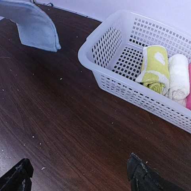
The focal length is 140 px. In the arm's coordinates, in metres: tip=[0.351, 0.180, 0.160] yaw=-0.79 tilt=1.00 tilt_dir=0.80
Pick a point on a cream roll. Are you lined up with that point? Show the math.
Cream roll: pixel (177, 77)
Where the gripper would land if it went straight down: (83, 171)
Offset right in the picture ≈ 0.216 m
Offset up in the picture ≈ 0.155 m
Picture right, in the arm's axes = (cos(yaw), sin(yaw)) = (cos(-0.79), sin(-0.79)) = (0.704, -0.710)
Picture up, in the arm's axes = (-sin(yaw), cos(yaw)) = (0.710, 0.704)
Move = offset right × picture right + offset up × picture up = 0.216 × (0.704, -0.710) + 0.155 × (0.710, 0.704) = (0.262, -0.044) m
New position = tip + move = (0.351, 0.180) + (0.262, -0.044) = (0.613, 0.136) m
Length of the move = √(0.262² + (-0.044)²) = 0.266 m
Lined up (within 0.02 m)? 0.266 ≥ 0.02, so no
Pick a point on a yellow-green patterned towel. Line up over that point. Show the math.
Yellow-green patterned towel: pixel (155, 67)
Where the gripper would land if it went straight down: (83, 171)
Offset right in the picture ≈ 0.160 m
Offset up in the picture ≈ 0.177 m
Picture right, in the arm's axes = (cos(yaw), sin(yaw)) = (cos(-0.79), sin(-0.79)) = (0.704, -0.710)
Picture up, in the arm's axes = (-sin(yaw), cos(yaw)) = (0.710, 0.704)
Move = offset right × picture right + offset up × picture up = 0.160 × (0.704, -0.710) + 0.177 × (0.710, 0.704) = (0.238, 0.011) m
New position = tip + move = (0.351, 0.180) + (0.238, 0.011) = (0.589, 0.191) m
Length of the move = √(0.238² + 0.011²) = 0.238 m
Lined up to begin with (within 0.02 m)? 0.238 ≥ 0.02, so no
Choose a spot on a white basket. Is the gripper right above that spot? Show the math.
White basket: pixel (107, 39)
Where the gripper would land if it went straight down: (83, 171)
Offset right in the picture ≈ 0.066 m
Offset up in the picture ≈ 0.256 m
Picture right, in the arm's axes = (cos(yaw), sin(yaw)) = (cos(-0.79), sin(-0.79)) = (0.704, -0.710)
Picture up, in the arm's axes = (-sin(yaw), cos(yaw)) = (0.710, 0.704)
Move = offset right × picture right + offset up × picture up = 0.066 × (0.704, -0.710) + 0.256 × (0.710, 0.704) = (0.228, 0.133) m
New position = tip + move = (0.351, 0.180) + (0.228, 0.133) = (0.579, 0.313) m
Length of the move = √(0.228² + 0.133²) = 0.264 m
Lined up (within 0.02 m)? 0.264 ≥ 0.02, so no
